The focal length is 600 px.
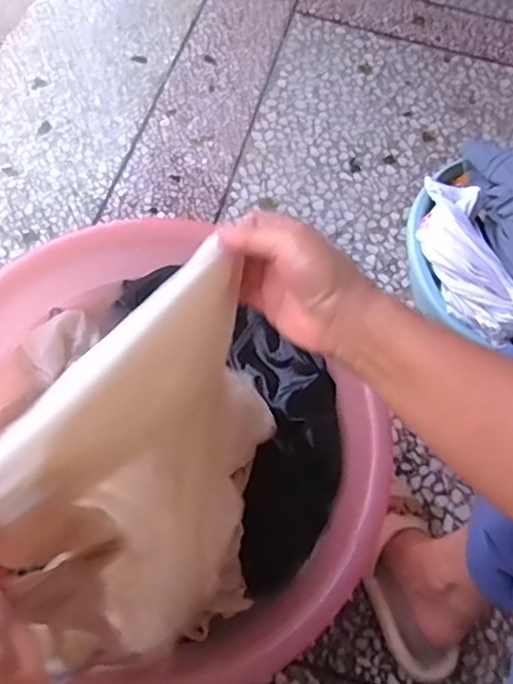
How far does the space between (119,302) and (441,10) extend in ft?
3.096

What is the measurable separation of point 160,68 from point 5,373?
25.65 inches

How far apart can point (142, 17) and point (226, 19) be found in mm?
165

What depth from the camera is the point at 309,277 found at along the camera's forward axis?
37.7cm

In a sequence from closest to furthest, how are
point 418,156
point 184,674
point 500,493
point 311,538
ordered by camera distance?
point 500,493
point 184,674
point 311,538
point 418,156

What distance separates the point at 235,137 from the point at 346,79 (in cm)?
26.3

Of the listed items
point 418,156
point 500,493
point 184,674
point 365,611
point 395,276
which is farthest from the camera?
point 418,156

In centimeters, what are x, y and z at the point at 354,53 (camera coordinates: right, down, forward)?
(19.3, -56.3, 112.1)

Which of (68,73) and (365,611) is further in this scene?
(68,73)

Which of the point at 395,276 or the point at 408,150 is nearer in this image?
the point at 395,276

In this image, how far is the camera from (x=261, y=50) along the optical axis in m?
1.109

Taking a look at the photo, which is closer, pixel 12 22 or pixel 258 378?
pixel 258 378

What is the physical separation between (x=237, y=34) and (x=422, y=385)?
99.9cm

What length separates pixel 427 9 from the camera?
1190 mm

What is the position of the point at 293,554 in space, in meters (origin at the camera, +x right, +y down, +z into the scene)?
(0.039, 0.223, 0.661)

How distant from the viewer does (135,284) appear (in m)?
0.777

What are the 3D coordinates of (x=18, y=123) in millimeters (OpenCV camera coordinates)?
(-403, -370, 974)

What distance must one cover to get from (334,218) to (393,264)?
12.2cm

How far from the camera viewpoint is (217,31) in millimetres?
1117

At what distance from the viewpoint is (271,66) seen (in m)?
1.094

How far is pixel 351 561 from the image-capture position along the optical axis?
0.607 m

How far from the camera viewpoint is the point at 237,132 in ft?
3.334

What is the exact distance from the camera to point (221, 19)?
113.4cm
